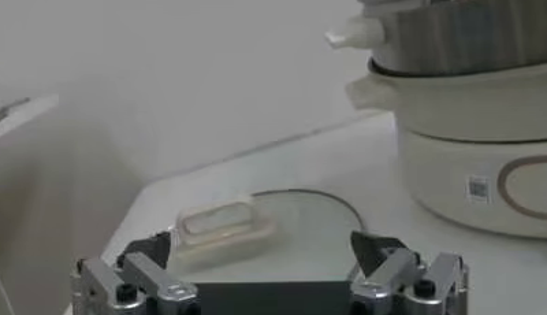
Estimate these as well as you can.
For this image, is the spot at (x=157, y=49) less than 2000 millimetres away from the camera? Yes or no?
yes

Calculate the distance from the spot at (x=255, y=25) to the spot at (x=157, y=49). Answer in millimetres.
170

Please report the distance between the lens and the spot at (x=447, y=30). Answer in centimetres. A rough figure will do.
33

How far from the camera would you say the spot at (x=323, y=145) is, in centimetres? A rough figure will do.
72

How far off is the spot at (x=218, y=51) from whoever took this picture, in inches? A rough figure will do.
30

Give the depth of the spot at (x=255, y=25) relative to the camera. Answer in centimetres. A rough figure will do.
74

